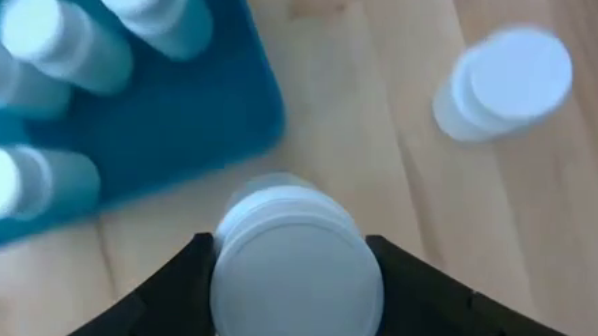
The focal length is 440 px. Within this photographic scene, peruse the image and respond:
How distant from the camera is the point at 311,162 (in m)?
0.27

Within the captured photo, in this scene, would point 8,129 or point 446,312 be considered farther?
point 8,129

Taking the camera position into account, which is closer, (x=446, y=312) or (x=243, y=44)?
(x=446, y=312)

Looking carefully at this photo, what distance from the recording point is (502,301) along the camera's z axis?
252mm

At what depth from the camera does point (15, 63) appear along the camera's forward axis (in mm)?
220

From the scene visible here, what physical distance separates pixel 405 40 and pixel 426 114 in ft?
0.15

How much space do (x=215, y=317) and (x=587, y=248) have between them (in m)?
0.23

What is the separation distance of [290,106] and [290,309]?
0.592 ft

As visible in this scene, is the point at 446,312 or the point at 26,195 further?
the point at 26,195

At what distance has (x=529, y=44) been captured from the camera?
19.1 centimetres

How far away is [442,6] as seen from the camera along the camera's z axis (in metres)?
0.27

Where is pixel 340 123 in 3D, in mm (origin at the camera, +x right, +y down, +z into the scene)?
(24, -26, 266)

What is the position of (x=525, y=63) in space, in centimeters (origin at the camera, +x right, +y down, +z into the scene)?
(9.2, -4.3, 19.1)

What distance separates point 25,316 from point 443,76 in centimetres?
31.0

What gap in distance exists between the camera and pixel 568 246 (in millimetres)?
250

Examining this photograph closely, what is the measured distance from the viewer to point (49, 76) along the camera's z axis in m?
0.25

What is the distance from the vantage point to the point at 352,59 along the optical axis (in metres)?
0.27

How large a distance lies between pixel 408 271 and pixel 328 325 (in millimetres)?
28

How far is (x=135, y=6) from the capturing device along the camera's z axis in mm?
197

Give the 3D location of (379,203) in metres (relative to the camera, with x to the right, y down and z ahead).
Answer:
(0.046, 0.021, 0.261)

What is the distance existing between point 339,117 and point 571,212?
0.441ft
